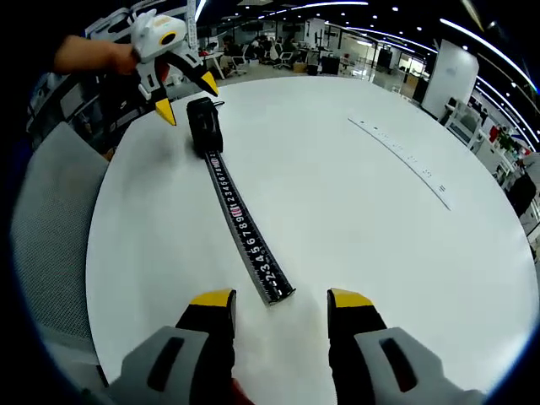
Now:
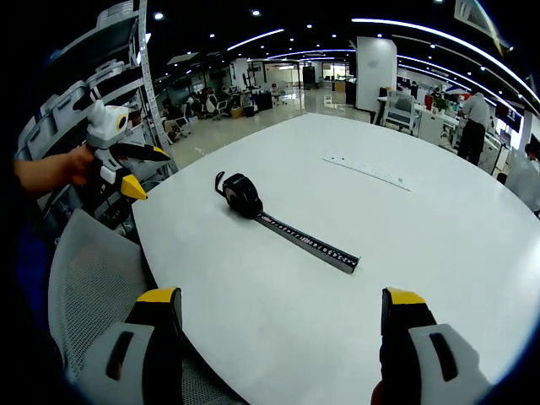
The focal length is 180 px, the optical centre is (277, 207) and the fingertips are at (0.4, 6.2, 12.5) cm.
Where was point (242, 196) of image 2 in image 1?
[202, 123]
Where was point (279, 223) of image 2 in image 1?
[225, 173]
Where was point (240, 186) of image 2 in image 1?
[201, 110]
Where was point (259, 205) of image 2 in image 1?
[217, 141]
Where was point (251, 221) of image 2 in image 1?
[200, 160]
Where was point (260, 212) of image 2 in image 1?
[216, 152]
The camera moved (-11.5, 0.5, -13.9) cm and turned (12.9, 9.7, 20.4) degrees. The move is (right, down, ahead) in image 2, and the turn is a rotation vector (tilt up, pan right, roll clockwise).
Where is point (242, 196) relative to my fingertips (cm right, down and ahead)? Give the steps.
In image 1: (202, 123)
Lens distortion: too large to triangulate
Estimated depth ≈ 36.1 cm
Right of the camera = (x - centre x) · depth / focal length = (242 - 277) · 36.1 / 180 = -7.0 cm
Down from the camera = (y - centre y) · depth / focal length = (196 - 207) · 36.1 / 180 = -2.2 cm
Offset = (right, down, depth) - fingertips = (-7.0, -2.2, 36.1) - (0.4, 6.2, 12.5) = (-7.4, -8.4, 23.6) cm
Would closing now pinch that exact spot? no
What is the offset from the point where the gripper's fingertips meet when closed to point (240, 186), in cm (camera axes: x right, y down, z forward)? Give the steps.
In image 1: (201, 110)
Lens distortion: too large to triangulate
Estimated depth ≈ 35.8 cm
Right of the camera = (x - centre x) · depth / focal length = (240 - 277) · 35.8 / 180 = -7.4 cm
Down from the camera = (y - centre y) · depth / focal length = (186 - 207) · 35.8 / 180 = -4.2 cm
Offset = (right, down, depth) - fingertips = (-7.4, -4.2, 35.8) - (0.4, 6.2, 12.5) = (-7.8, -10.4, 23.3) cm
Would closing now pinch that exact spot? no
